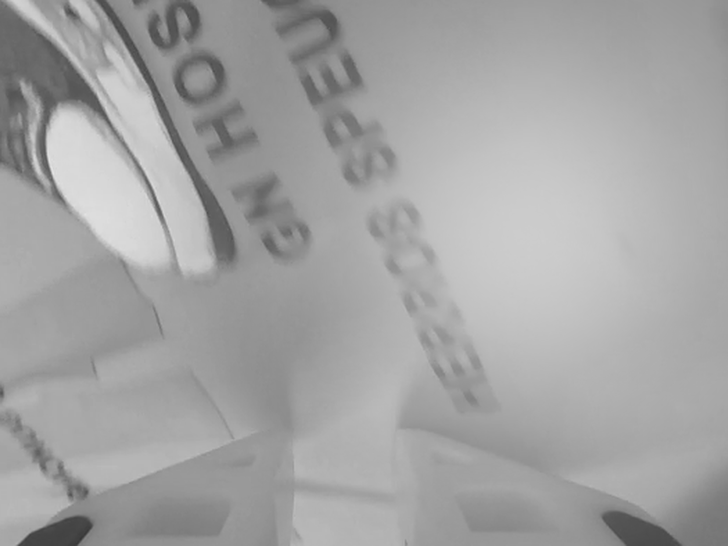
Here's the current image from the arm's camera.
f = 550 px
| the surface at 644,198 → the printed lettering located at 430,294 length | 31 mm. |
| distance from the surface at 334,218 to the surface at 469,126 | 22 mm. |
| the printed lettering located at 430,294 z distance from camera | 82 mm. |
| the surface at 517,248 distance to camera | 77 mm. |
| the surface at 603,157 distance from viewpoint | 69 mm. |
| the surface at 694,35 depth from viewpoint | 62 mm. |
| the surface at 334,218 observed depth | 79 mm. |
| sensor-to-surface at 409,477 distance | 77 mm. |
